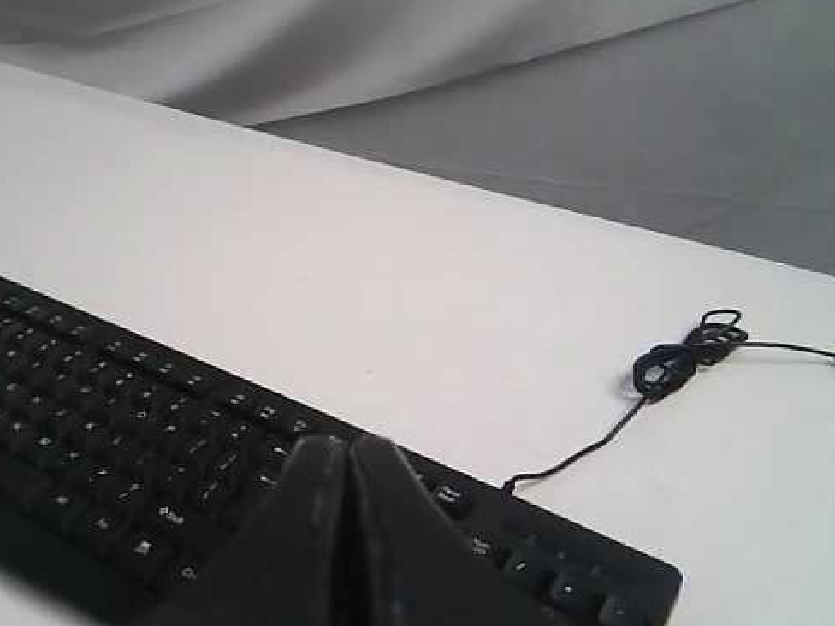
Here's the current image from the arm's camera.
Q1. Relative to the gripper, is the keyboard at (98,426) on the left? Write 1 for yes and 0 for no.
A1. 1

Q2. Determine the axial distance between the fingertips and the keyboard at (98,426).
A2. 9.9 in in the pointing direction.

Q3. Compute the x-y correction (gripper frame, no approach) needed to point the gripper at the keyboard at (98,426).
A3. Shift 4.3 in to the left and 4.6 in down.

